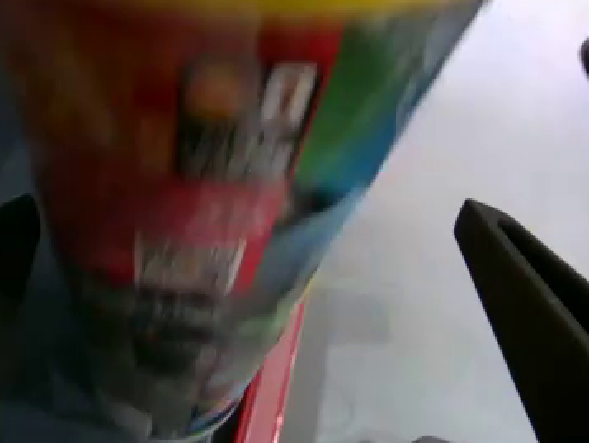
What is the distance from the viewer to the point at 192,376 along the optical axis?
14.0 cm

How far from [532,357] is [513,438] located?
1.18m

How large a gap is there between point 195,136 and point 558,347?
7.1 cm

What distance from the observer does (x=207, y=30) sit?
0.192ft

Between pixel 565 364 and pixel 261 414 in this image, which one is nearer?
pixel 565 364

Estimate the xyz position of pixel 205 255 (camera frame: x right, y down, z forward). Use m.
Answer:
(-0.016, 0.006, 0.094)

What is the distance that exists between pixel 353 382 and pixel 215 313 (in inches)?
43.18

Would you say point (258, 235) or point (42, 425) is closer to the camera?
point (258, 235)

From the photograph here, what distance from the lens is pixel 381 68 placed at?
7.0 centimetres

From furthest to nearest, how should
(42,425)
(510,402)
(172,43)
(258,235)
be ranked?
(510,402), (42,425), (258,235), (172,43)

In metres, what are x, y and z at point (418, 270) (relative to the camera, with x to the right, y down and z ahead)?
(0.278, 0.115, 1.321)

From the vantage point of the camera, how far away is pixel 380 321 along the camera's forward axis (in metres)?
1.24

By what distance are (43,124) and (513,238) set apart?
9.3cm

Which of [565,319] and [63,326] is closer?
[565,319]

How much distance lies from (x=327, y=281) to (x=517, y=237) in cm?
114.7

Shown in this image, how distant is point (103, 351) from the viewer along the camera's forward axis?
13.7 centimetres

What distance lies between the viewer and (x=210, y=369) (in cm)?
13.8

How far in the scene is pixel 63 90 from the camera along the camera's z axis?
0.221 feet

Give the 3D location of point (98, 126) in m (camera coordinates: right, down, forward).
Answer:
(-0.026, -0.013, 0.071)

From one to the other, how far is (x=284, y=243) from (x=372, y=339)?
1152mm

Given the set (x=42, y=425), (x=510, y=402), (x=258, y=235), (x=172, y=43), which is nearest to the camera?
(x=172, y=43)

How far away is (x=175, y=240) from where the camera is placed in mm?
89

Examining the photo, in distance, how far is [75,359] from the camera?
218 mm
